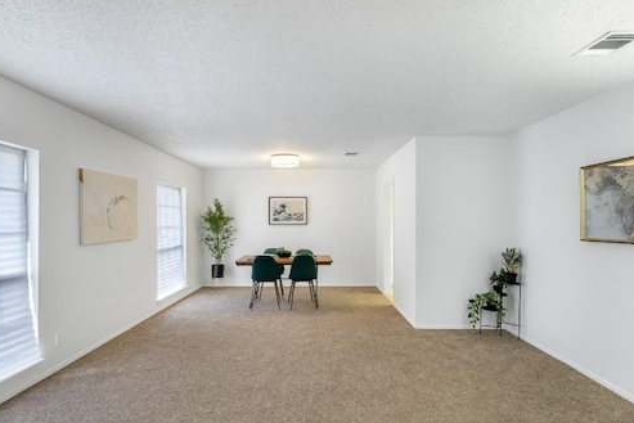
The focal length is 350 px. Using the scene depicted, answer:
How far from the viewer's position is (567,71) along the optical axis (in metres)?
2.71

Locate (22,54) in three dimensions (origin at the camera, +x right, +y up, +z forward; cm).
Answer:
(-197, 104, 237)

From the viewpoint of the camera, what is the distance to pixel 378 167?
7432 millimetres

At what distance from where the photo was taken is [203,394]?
283cm

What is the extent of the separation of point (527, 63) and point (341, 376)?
2919mm

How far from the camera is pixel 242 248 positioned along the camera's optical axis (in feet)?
24.9

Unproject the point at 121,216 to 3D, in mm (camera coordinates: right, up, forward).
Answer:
(-2423, -70, 4339)

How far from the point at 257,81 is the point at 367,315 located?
3750 mm

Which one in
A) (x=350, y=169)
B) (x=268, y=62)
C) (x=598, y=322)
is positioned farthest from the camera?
(x=350, y=169)

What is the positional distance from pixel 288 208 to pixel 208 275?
224cm

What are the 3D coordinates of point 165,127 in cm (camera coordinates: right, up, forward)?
(-181, 99, 422)

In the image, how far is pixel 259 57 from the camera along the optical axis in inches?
95.4

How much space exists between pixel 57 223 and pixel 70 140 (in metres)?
0.84

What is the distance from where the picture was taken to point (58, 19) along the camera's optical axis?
196 centimetres

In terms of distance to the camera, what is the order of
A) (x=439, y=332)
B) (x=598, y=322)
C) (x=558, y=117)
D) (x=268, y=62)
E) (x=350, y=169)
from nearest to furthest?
1. (x=268, y=62)
2. (x=598, y=322)
3. (x=558, y=117)
4. (x=439, y=332)
5. (x=350, y=169)

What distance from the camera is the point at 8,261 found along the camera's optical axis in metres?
2.86

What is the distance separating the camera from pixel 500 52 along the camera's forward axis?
7.88 feet

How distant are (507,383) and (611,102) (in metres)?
2.58

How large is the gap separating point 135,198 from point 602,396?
17.6 ft

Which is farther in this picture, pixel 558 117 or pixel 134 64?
pixel 558 117

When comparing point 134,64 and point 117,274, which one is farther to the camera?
point 117,274

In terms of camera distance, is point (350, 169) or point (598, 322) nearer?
point (598, 322)

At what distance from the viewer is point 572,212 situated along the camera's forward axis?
139 inches
